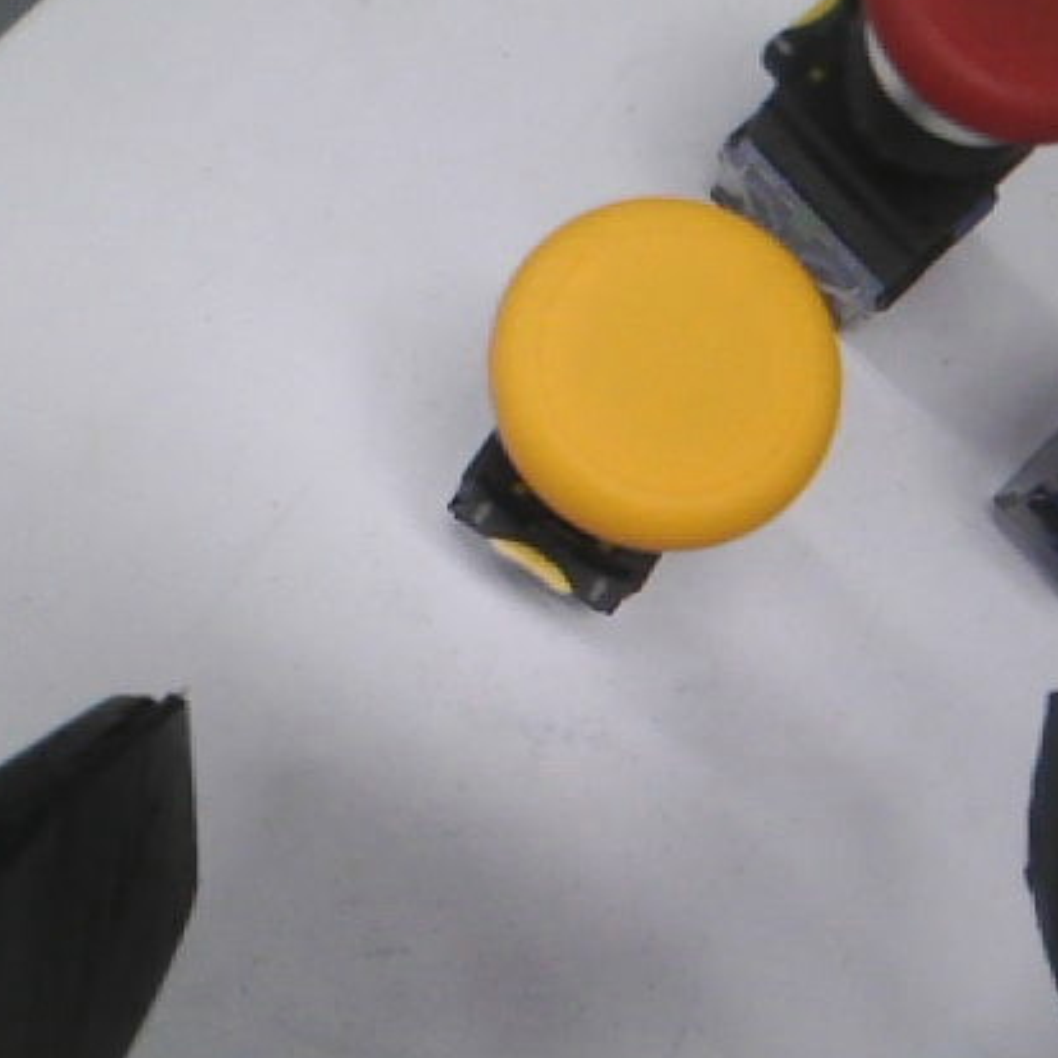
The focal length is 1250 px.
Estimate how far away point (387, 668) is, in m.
0.196
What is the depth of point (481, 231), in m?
0.209
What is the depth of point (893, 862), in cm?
20.3
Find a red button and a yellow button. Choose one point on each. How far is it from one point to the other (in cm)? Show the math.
Red button: pixel (1033, 39), depth ~ 14.5 cm
Yellow button: pixel (663, 348), depth ~ 13.1 cm
Gap in the image plane ~ 5.7 cm
Depth gap = 14.5 - 13.1 = 1.4 cm
Straight-line distance = sqrt(gap in the image plane**2 + depth gap**2) = sqrt(5.7**2 + 1.4**2) = 5.9 cm
